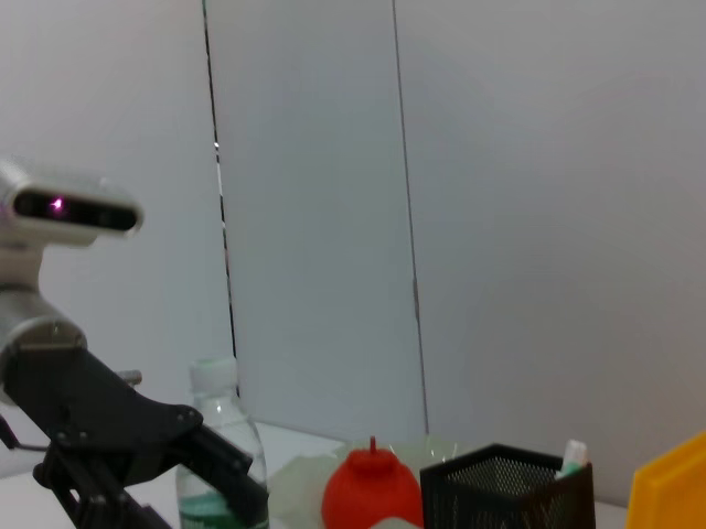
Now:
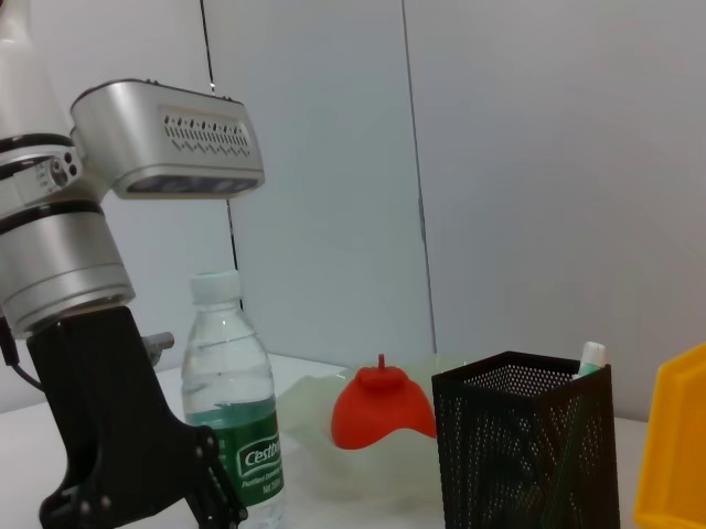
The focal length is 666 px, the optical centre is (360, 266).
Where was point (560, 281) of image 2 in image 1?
[549, 367]
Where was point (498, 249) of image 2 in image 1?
[488, 333]
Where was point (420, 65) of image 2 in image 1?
[416, 155]
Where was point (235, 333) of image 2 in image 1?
[230, 418]
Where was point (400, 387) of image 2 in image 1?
[391, 471]
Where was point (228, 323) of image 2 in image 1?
[223, 409]
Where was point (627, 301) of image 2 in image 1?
[613, 390]
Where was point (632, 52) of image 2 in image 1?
[614, 155]
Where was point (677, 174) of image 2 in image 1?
[659, 270]
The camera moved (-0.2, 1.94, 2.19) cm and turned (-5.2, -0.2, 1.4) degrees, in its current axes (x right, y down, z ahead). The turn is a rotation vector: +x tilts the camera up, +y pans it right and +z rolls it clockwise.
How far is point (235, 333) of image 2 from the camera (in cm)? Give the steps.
Match in image 1: (230, 418)
Lens distortion: small
Corrected for the turn = (230, 418) rotated by (5.2, 0.2, -1.4) degrees = (237, 358)
Parallax in y = 358 - 333 = 25 px
Pixels from centre = 358 - 266 = 92 px
Depth = (focal length · move down - pixels from centre · move ahead) / parallax = (666 · 1.94 - 92 · 2.19) / 25 = (1292.04 - 201.48) / 25 = 1090.56 / 25 = 43.6 cm
